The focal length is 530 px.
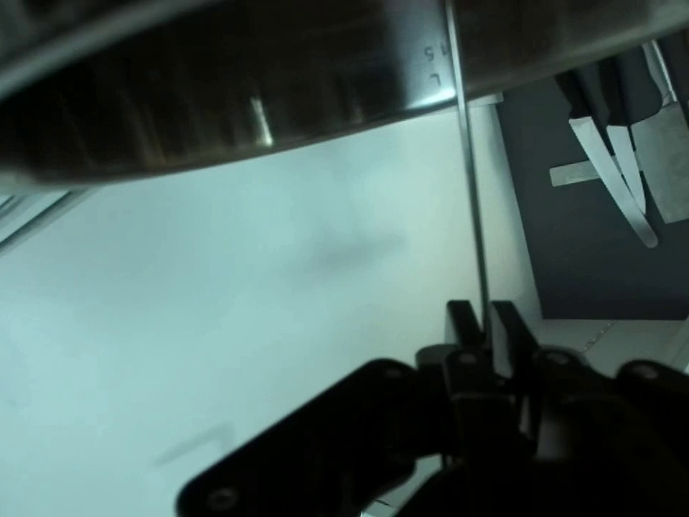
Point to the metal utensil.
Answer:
[470, 151]

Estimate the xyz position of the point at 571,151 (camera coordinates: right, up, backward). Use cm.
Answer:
(38.4, 18.0, -87.0)

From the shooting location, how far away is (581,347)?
83.2cm

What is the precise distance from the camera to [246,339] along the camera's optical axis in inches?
22.90

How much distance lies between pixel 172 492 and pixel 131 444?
6.7cm

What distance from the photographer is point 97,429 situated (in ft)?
1.58

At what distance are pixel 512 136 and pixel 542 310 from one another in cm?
33.6

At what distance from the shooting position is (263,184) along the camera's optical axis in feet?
2.00

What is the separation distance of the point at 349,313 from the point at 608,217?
1.609ft

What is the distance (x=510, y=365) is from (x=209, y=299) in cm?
46.1

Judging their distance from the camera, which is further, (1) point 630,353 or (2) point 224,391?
(1) point 630,353

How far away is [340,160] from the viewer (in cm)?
69.1

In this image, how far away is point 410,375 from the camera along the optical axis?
120 millimetres

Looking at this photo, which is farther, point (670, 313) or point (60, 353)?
point (670, 313)

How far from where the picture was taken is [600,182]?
33.48 inches

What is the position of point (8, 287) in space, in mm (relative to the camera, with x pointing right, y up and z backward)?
(-274, -24, -448)

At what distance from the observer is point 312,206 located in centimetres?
65.4
